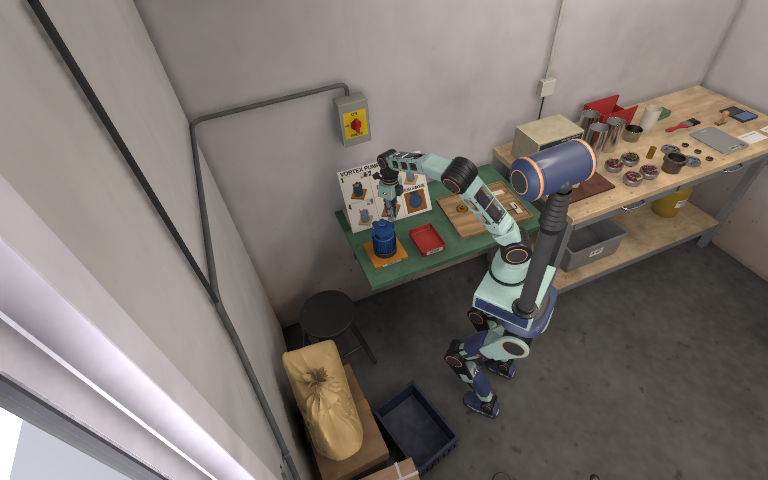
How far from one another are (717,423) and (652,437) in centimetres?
34.4

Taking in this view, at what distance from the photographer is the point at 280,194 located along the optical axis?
6.300 ft

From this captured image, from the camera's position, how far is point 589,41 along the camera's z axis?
2027 millimetres

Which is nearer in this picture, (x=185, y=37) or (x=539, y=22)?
(x=185, y=37)

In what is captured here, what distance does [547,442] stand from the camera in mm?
2018

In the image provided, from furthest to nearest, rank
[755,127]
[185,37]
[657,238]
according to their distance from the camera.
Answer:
[657,238] > [755,127] > [185,37]

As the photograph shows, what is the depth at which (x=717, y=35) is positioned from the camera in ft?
7.716

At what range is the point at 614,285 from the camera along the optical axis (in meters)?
2.642

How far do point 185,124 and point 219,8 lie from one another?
1.330ft

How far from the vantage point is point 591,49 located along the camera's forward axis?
2.065 metres

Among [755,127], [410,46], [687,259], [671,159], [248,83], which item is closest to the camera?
[248,83]

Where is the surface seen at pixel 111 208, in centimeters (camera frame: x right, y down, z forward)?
(-36.7, -4.2, 55.1)

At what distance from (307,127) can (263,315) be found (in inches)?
33.91

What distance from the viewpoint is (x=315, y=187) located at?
1.971 meters

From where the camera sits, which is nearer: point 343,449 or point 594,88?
point 343,449

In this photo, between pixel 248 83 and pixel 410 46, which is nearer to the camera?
pixel 248 83

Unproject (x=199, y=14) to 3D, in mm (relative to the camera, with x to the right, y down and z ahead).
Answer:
(-605, -740, 1341)

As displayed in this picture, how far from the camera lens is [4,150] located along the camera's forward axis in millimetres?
359

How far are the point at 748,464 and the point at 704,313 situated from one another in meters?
0.855

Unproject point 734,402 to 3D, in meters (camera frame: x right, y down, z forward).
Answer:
(1.793, 0.831, 2.091)

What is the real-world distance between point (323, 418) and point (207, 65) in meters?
1.297

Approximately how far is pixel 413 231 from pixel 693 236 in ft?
6.503

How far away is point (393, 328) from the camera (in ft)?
8.293
